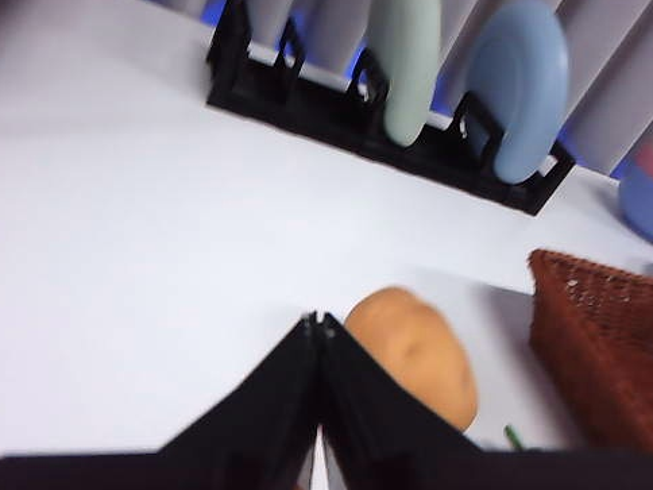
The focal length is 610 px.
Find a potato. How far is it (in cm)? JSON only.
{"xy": [416, 351], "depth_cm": 31.7}
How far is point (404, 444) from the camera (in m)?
0.079
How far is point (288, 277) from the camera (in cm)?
42.2
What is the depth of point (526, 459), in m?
0.056
